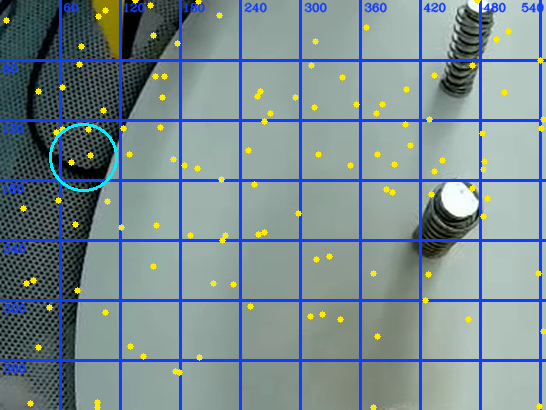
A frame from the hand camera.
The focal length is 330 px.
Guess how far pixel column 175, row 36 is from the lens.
Pixel column 175, row 36 sits about 23.2cm away.
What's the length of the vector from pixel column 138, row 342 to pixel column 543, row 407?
My estimate is 21.0cm.
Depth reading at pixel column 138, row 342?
16.3cm from the camera.
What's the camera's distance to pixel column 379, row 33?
Roughly 17.2cm.
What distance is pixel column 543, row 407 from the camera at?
That's 8.7cm.
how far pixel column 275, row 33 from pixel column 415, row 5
Around 9.0cm, point to point.
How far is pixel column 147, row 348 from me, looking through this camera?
16.0cm.
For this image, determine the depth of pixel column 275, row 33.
Its depth is about 19.6cm.
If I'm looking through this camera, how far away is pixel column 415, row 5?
Somewhere near 17.4cm.
